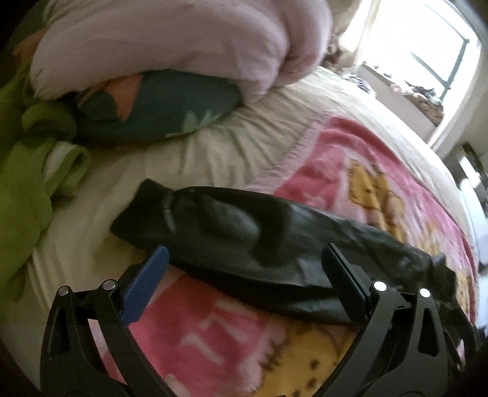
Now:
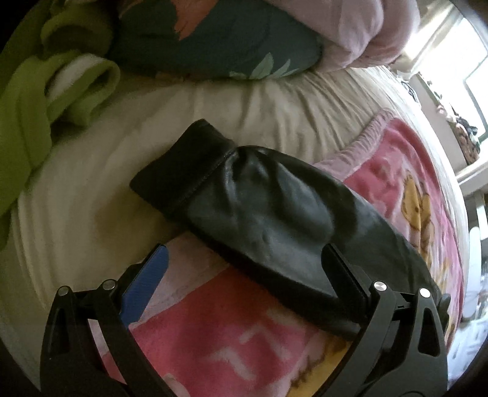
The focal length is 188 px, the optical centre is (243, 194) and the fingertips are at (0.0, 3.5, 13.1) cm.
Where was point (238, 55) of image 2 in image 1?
[167, 120]
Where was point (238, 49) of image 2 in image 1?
[165, 116]
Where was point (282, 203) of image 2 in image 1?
[212, 224]
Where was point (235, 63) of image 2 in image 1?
[166, 128]
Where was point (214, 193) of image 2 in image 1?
[159, 225]
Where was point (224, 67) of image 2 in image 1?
[160, 133]
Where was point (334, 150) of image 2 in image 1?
[265, 169]
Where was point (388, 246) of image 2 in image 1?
[330, 234]
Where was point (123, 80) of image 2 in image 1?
[93, 157]
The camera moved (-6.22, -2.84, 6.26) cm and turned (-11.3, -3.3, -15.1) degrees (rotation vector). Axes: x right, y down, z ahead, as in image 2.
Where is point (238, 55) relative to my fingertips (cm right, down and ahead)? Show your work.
Match in image 1: (167, 120)
Lens distortion: too large to triangulate
Estimated depth ≈ 19.1 cm
Right of the camera ≈ -0.7 cm
Down from the camera ≈ -17.7 cm
Offset = (right, down, depth) - fingertips = (-0.7, -17.7, 19.1) - (0.0, 3.5, 13.1) = (-0.7, -21.2, 6.0) cm
Between the fingers? no
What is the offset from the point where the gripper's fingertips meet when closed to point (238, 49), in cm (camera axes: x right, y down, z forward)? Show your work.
Match in image 1: (165, 116)
Lens distortion: too large to triangulate
Estimated depth ≈ 18.2 cm
Right of the camera ≈ -0.7 cm
Down from the camera ≈ -17.9 cm
Offset = (right, down, depth) - fingertips = (-0.7, -17.9, 18.2) - (0.0, 3.5, 13.1) = (-0.7, -21.4, 5.1) cm
Between the fingers? no
